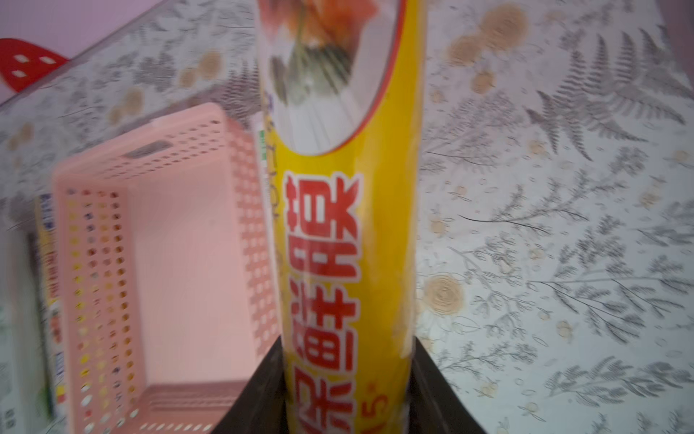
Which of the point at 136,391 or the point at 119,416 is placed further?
the point at 136,391

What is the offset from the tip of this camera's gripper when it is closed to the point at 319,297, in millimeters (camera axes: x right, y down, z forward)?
(-7, -29, -27)

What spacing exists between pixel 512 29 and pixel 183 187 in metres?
0.44

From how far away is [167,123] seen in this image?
0.26 m

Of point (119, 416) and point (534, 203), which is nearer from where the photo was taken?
point (534, 203)

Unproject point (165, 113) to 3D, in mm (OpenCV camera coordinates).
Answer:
(-268, -142, 368)

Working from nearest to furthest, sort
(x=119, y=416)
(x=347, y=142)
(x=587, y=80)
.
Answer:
1. (x=347, y=142)
2. (x=587, y=80)
3. (x=119, y=416)

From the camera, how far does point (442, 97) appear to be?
0.874ft

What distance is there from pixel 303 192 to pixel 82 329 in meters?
0.41

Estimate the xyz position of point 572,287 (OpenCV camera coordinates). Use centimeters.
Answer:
(21.5, 6.5, 22.8)

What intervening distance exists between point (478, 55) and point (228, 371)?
46.2cm

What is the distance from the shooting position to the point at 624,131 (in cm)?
22.3

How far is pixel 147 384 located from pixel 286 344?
42.6cm

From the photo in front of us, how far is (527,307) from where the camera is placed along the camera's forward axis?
0.775 ft

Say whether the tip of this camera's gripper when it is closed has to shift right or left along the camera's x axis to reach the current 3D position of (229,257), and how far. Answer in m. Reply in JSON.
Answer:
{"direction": "left", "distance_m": 0.152}

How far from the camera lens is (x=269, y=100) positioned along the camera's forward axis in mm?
66

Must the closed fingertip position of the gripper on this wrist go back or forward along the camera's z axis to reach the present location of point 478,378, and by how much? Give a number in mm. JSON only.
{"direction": "forward", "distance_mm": 150}

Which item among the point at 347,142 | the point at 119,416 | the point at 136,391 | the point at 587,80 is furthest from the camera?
the point at 136,391

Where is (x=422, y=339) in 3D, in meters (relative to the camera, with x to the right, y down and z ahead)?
(0.085, 0.126, 0.261)

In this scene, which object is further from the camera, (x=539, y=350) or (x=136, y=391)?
(x=136, y=391)

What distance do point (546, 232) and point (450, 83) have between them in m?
0.17

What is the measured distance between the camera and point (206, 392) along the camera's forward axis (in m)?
0.33

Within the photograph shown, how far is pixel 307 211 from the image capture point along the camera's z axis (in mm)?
65

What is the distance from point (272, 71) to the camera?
0.208 ft

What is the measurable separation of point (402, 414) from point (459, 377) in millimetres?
228

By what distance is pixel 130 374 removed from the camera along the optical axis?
0.34 metres

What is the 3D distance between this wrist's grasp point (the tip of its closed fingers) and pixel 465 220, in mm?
209
